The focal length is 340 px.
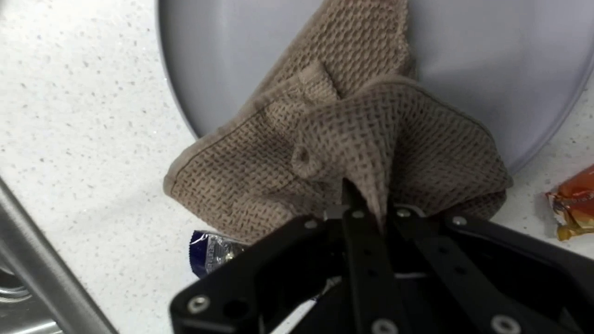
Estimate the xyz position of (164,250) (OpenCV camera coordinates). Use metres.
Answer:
(-0.112, 0.072, 0.278)

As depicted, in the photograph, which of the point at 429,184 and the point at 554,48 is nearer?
the point at 429,184

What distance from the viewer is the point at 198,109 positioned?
0.224 m

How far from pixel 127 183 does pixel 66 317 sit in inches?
6.00

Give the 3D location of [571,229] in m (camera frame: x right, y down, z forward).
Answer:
(0.199, 0.049, 0.249)

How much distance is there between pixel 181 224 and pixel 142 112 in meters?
0.092

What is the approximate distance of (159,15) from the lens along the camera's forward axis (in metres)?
0.198

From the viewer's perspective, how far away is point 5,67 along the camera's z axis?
226mm

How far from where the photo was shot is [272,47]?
0.217 meters

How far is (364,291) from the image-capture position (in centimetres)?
8.0

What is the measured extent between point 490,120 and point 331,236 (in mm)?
175

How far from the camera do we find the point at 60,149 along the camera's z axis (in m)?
0.247

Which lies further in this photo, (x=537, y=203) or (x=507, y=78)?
(x=537, y=203)

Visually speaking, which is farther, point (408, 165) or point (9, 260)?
point (9, 260)

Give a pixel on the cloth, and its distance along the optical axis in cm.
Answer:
(366, 153), 13.9 cm

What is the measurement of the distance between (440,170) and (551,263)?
0.076 metres

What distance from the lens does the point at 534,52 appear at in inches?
8.50

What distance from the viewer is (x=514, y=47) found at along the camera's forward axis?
0.217 m
